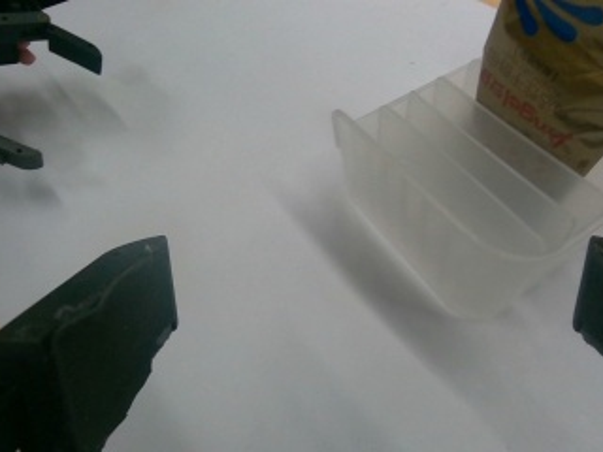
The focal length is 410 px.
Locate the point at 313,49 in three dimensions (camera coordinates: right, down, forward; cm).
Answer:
(1.3, -17.0, 39.6)

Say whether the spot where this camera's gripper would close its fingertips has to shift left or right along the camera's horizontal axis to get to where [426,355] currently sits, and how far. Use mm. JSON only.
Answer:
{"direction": "right", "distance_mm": 52}

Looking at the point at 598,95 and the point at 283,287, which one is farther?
the point at 283,287

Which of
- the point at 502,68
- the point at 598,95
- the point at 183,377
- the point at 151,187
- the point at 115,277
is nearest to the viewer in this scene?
the point at 115,277

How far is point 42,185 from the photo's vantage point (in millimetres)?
333

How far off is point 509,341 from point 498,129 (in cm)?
12.3

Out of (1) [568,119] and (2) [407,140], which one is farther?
(2) [407,140]

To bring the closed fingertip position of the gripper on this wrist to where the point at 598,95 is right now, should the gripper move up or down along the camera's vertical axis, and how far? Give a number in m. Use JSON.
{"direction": "up", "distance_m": 0.064}

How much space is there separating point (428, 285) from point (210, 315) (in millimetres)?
136

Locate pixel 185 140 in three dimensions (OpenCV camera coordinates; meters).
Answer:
(-0.093, -0.070, 0.344)

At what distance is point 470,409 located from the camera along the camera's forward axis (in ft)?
0.683

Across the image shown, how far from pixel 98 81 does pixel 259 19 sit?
170 mm

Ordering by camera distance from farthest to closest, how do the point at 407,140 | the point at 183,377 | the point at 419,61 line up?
the point at 419,61, the point at 407,140, the point at 183,377

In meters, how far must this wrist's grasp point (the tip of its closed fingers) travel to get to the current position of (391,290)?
0.148

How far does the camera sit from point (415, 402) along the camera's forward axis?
0.703 ft

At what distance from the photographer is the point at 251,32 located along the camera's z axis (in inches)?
16.63

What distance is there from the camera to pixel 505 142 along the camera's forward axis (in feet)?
0.737

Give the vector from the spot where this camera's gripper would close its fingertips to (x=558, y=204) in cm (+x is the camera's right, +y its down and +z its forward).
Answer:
(10.9, -1.7, 8.1)

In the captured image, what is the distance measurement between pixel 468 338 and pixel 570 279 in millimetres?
78

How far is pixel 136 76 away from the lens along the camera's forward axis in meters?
0.398

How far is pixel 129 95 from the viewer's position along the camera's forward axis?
0.384 metres

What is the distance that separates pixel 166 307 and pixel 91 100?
36.4 centimetres

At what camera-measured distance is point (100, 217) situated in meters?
0.309

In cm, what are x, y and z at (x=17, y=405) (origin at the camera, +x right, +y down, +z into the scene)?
(-3.8, 2.4, 5.8)

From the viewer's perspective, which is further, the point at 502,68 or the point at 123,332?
the point at 502,68

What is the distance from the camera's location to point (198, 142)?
34.1 cm

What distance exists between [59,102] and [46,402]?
399mm
